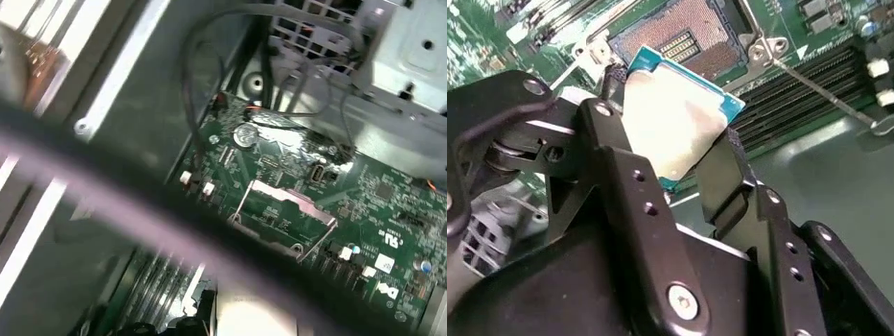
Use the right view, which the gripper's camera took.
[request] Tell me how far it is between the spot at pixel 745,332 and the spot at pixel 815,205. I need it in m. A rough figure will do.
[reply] 0.15 meters
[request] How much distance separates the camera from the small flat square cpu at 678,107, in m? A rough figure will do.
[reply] 0.14 meters
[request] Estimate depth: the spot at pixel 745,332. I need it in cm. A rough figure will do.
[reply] 8 centimeters
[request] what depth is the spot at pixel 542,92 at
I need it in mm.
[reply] 102 millimeters
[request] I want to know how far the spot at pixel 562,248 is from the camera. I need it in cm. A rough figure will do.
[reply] 7 centimeters
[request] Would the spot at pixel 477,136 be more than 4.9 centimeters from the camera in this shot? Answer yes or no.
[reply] yes
